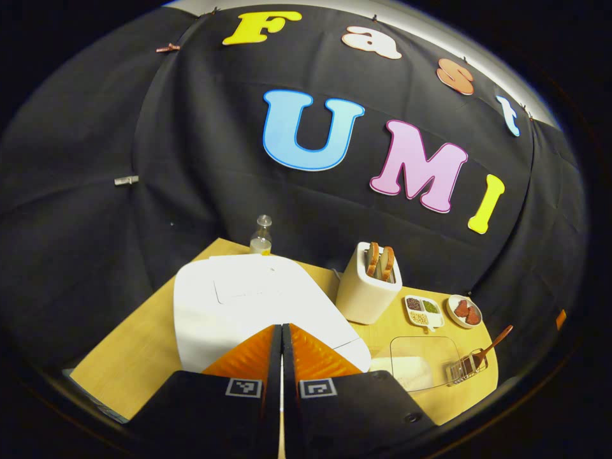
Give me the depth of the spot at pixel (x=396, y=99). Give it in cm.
That's 49.7 cm.
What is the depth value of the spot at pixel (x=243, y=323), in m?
About 0.221 m.
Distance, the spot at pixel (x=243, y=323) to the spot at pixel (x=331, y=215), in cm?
I'd say 53.3 cm.
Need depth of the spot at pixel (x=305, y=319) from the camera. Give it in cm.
Looks like 24.5 cm.
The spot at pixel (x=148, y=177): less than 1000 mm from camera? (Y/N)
Y.
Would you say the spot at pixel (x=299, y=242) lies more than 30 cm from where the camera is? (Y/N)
Y.
